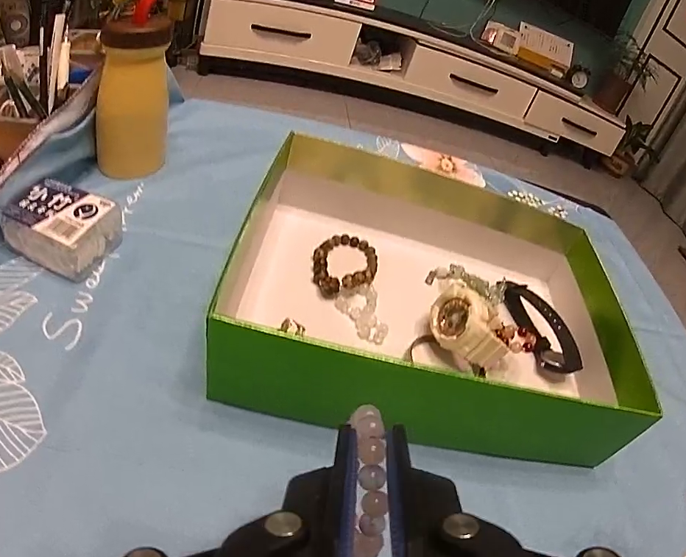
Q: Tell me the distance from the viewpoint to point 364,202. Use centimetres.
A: 38.2 centimetres.
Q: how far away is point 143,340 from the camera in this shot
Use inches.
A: 10.2 inches.
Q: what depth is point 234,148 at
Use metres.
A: 0.447 metres.
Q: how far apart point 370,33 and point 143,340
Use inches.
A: 71.8 inches.
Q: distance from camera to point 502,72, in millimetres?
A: 1747 millimetres.
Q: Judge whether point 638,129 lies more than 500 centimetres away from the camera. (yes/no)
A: No.
